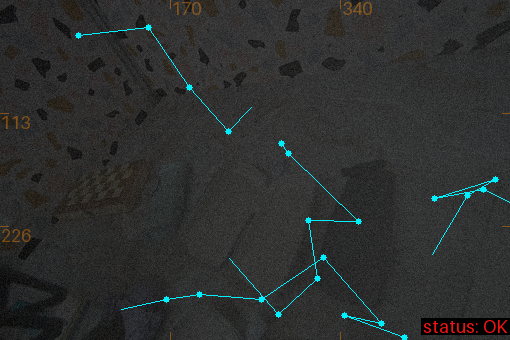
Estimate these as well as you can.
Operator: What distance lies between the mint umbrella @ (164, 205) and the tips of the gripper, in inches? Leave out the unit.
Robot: 12.9
